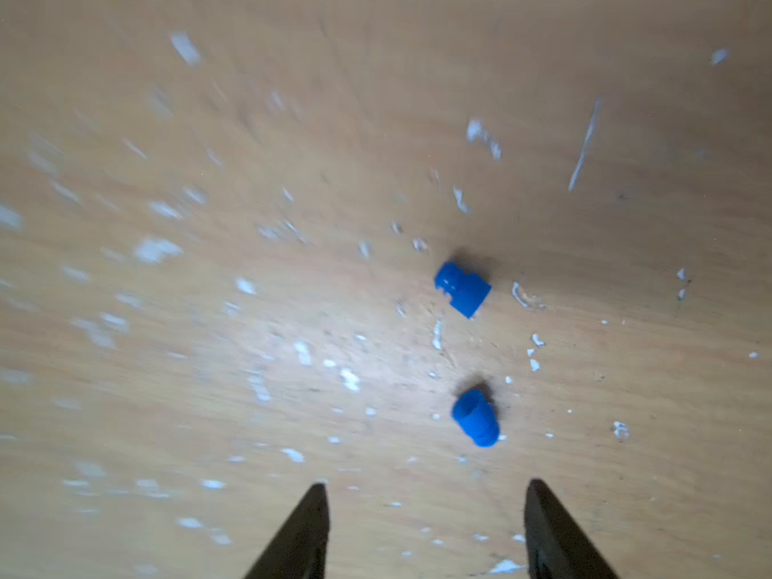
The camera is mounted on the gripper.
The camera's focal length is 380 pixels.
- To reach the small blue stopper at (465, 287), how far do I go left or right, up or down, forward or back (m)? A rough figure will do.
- Travel 0.02 m right, 0.02 m up and 0.07 m forward.
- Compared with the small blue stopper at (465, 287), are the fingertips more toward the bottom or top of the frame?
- The fingertips are nearer the bottom of the frame than the small blue stopper at (465, 287).
